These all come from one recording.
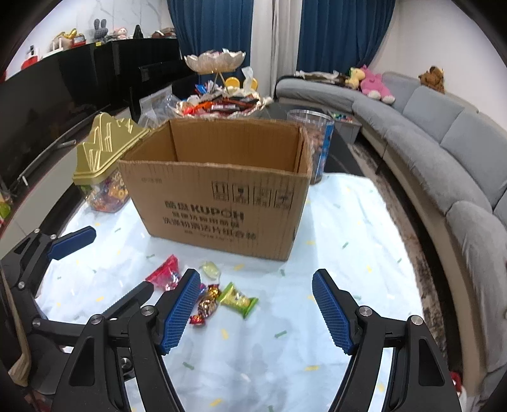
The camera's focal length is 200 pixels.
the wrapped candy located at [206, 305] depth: 21.2 centimetres
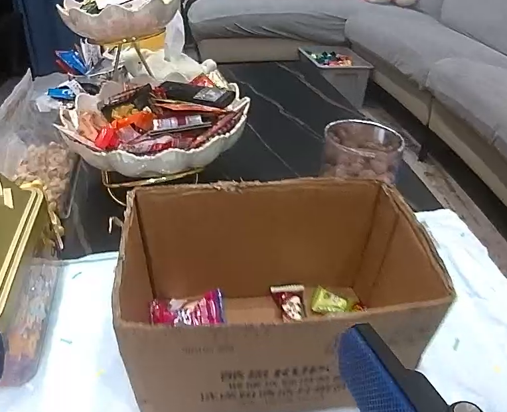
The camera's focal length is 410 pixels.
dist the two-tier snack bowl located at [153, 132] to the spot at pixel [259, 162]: 21.0 centimetres
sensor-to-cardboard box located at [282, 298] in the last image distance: 41.7 centimetres
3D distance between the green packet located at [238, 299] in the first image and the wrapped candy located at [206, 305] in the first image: 4.0 centimetres
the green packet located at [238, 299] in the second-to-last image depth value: 22.4 centimetres
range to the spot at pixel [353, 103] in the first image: 144.3 centimetres
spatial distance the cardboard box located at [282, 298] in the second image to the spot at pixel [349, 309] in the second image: 7.5 centimetres
